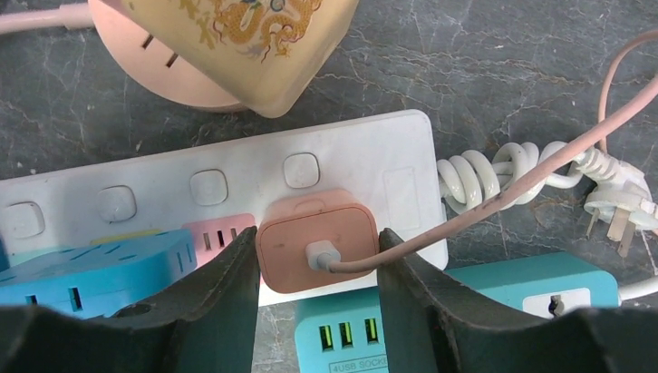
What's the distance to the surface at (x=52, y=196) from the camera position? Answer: about 6.6 in
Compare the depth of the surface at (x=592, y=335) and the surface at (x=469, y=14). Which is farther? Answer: the surface at (x=469, y=14)
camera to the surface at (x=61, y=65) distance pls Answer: about 7.6 in
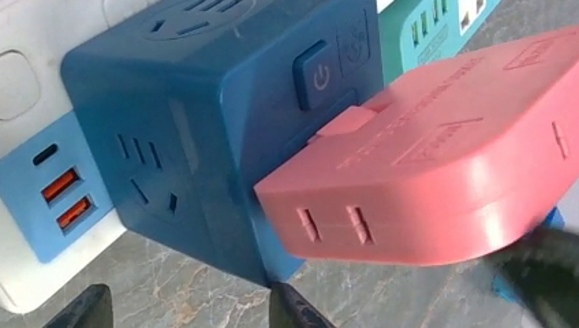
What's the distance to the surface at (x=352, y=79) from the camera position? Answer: about 5.9 in
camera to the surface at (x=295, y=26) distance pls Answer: about 5.2 in
